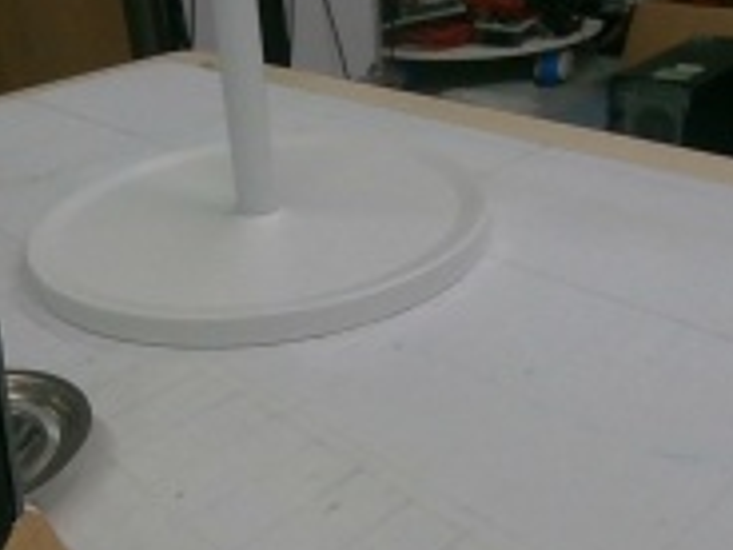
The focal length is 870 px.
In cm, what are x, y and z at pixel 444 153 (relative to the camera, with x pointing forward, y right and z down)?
(48.0, 4.2, -6.6)

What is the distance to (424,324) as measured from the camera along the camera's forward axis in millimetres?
317

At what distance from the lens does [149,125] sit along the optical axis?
57.5 centimetres

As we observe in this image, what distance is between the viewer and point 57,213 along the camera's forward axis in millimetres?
411

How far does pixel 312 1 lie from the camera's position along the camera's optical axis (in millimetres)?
2723

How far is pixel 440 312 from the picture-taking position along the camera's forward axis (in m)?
0.33

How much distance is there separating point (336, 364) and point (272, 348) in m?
0.03

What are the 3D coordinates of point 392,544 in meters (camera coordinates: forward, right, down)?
(0.220, 0.006, 0.069)

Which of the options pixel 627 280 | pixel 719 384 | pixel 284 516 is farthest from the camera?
pixel 627 280

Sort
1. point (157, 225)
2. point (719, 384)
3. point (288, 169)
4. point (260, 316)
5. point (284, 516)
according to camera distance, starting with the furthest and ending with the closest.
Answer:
point (288, 169), point (157, 225), point (260, 316), point (719, 384), point (284, 516)

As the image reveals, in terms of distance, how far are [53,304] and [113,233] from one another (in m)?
0.05

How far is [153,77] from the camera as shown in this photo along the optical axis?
695 millimetres

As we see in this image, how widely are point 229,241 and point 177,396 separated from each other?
0.10m

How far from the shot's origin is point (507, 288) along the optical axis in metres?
0.34

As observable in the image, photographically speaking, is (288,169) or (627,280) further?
(288,169)

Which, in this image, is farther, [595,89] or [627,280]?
[595,89]

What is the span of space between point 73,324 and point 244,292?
0.237 ft

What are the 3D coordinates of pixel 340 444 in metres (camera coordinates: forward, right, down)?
(0.258, -0.008, 0.051)

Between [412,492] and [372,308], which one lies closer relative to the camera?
[412,492]

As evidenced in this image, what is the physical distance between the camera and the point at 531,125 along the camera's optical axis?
515 millimetres

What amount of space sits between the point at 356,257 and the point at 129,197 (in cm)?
14.1

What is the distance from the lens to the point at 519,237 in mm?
380

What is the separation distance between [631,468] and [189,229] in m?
0.22
